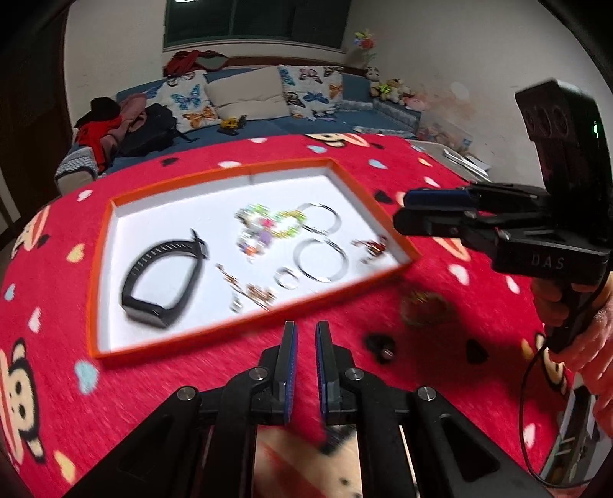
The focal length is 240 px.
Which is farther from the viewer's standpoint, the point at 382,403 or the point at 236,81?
the point at 236,81

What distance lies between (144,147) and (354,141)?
1.114 metres

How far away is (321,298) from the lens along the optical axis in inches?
6.89

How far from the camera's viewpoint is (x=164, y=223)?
0.739 ft

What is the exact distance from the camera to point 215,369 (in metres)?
0.151

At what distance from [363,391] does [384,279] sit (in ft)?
0.516

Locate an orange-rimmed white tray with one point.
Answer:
(387,226)

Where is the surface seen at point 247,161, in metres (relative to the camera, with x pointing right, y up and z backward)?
(-0.092, 0.163, -0.330)

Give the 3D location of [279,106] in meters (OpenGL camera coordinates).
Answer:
(-0.205, 1.180, -1.438)

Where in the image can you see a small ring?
(289, 278)

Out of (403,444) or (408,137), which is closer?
(403,444)

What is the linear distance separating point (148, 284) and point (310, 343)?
0.500 feet

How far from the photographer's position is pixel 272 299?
193 mm

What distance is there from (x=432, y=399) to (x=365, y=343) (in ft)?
0.413

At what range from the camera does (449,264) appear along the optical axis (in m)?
0.264

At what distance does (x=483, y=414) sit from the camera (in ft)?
0.470

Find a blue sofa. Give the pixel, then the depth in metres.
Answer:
(268, 126), 1.293 metres

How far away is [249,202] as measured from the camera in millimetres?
264

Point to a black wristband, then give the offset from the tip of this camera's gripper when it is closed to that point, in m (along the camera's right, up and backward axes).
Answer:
[161, 280], offset (-0.131, 0.023, -0.054)

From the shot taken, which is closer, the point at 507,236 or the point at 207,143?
the point at 507,236

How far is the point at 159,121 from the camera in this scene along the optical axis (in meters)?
0.923
